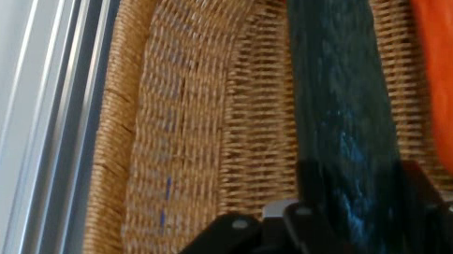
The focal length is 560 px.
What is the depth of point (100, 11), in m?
0.502
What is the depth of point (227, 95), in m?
0.360
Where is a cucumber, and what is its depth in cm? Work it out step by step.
Position in the image: (348, 174)
Edges: (294, 80), (382, 72)
Size in the image = √((382 − 294)² + (80 − 72)²) = 88 px
True size ≈ 2.8 cm
Depth = focal length × true size ÷ size in the image = 560 × 2.8 ÷ 88 = 17.8 cm
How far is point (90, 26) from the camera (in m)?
0.491
